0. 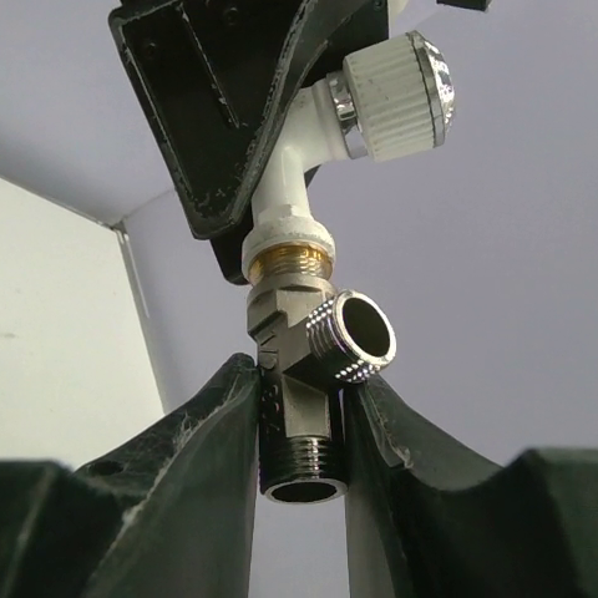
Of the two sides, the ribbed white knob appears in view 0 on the right.
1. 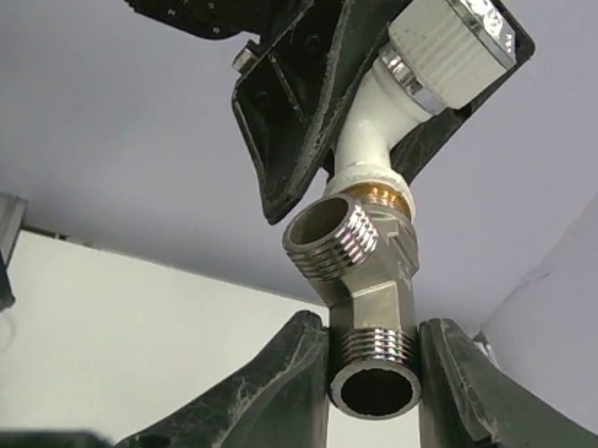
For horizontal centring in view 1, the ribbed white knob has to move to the left.
